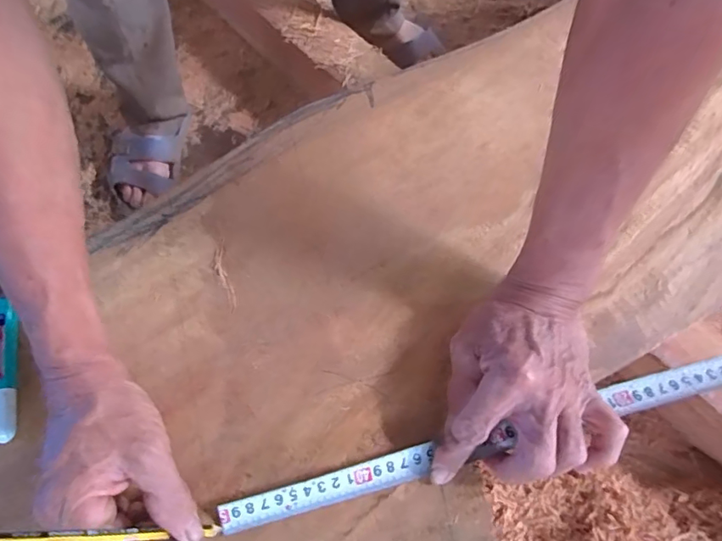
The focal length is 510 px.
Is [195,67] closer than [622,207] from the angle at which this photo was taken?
No

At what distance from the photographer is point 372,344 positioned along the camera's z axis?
389 mm

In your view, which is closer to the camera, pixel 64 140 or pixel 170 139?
pixel 64 140

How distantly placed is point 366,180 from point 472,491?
0.258 m

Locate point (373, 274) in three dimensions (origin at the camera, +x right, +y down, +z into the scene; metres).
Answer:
(0.009, 0.003, 0.417)

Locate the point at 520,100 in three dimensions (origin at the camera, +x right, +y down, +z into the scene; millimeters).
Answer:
(147, -159, 495)

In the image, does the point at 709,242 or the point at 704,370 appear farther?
the point at 709,242

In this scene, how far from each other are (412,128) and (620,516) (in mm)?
551

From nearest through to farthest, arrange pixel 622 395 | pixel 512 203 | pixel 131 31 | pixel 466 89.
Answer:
1. pixel 622 395
2. pixel 512 203
3. pixel 466 89
4. pixel 131 31

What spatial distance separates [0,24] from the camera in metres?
0.264

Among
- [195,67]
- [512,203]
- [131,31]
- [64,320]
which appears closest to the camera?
[64,320]

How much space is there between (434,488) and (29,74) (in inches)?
14.56

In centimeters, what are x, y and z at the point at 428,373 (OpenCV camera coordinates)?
(4.9, 7.8, 38.9)

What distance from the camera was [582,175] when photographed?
1.043ft

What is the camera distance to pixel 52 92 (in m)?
0.292

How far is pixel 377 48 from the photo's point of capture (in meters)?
0.878

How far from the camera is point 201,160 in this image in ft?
2.821

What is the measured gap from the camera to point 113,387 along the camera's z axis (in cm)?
29.5

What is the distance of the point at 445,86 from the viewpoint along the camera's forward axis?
0.498m

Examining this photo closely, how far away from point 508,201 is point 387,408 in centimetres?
20.8

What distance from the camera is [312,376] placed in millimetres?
373

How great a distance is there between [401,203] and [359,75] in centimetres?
45.2

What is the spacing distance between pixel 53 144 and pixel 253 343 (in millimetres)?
189
